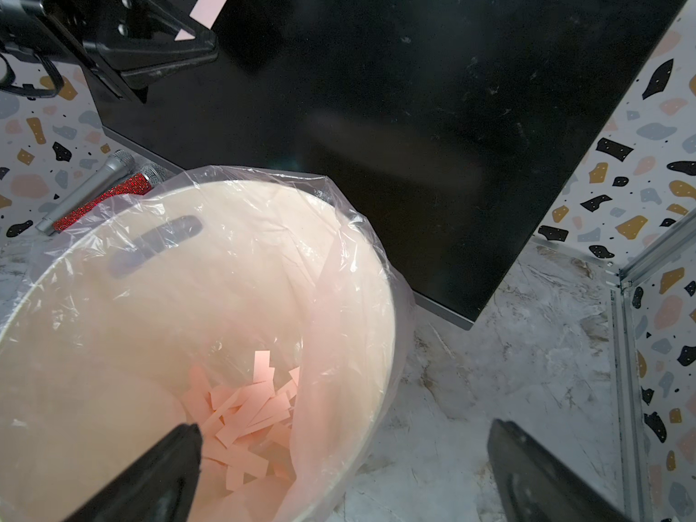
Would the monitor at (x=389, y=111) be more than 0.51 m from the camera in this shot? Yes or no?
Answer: No.
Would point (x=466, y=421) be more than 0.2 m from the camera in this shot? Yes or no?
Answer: Yes.
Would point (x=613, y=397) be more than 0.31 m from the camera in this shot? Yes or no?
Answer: Yes.
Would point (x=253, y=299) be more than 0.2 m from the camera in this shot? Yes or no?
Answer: Yes.
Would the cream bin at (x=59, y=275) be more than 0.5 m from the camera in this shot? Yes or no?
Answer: No.
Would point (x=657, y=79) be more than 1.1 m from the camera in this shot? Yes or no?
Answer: No.
